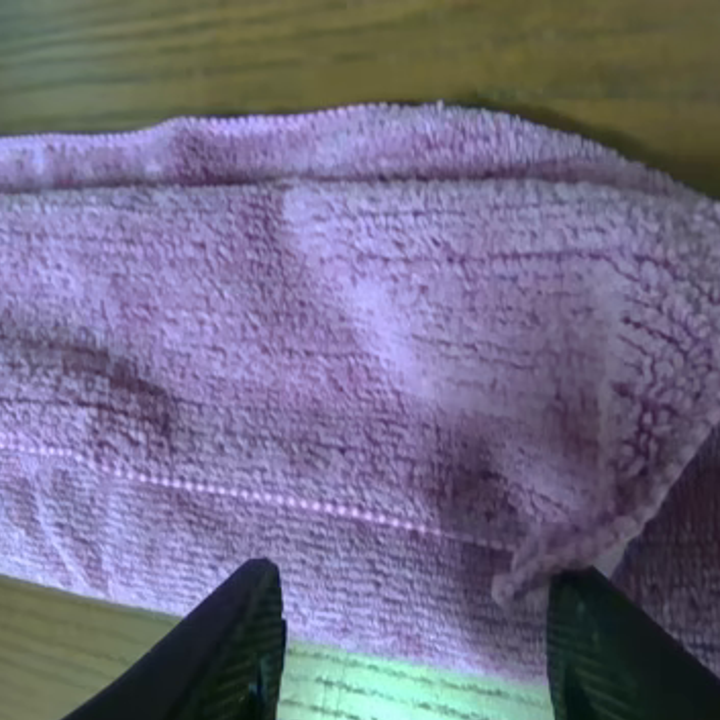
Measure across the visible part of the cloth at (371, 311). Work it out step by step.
Real size ≈ 11.1 cm
Opposite edges: (312, 637), (408, 110)
Size in the image = √((408 - 312)² + (637 - 110)²) = 536 px
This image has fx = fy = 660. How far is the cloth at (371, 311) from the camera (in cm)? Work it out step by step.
Distance = focal length · real size / size in the image = 660 · 11.1 / 536 = 13.7 cm
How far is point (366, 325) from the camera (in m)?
0.126
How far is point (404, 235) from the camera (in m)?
0.121
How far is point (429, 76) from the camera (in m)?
0.157
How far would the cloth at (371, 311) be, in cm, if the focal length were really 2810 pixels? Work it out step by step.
Distance = focal length · real size / size in the image = 2810 · 11.1 / 536 = 58.2 cm
